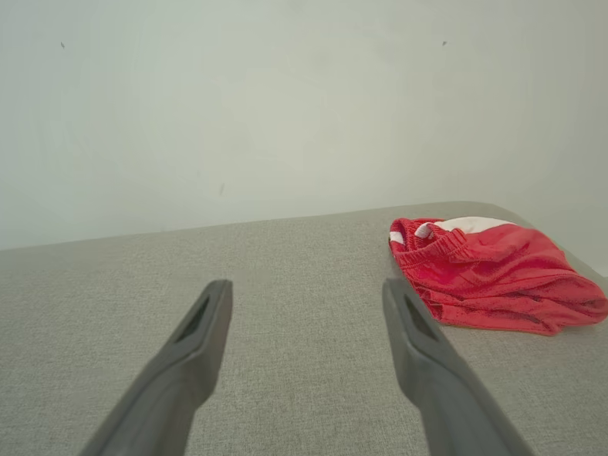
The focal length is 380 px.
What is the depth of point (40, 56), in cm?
52.5
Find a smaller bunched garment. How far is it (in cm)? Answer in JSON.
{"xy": [494, 274], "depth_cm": 30.3}
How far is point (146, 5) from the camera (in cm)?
50.9
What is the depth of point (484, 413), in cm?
6.8
